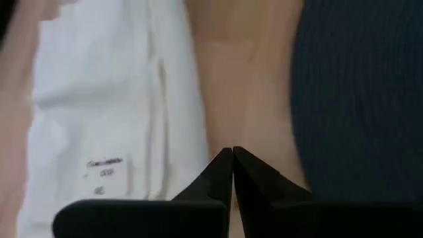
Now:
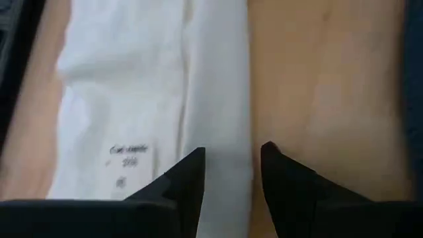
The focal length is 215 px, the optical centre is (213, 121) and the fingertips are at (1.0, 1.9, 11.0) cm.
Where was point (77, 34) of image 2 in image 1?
[48, 67]
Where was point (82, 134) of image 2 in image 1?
[57, 152]
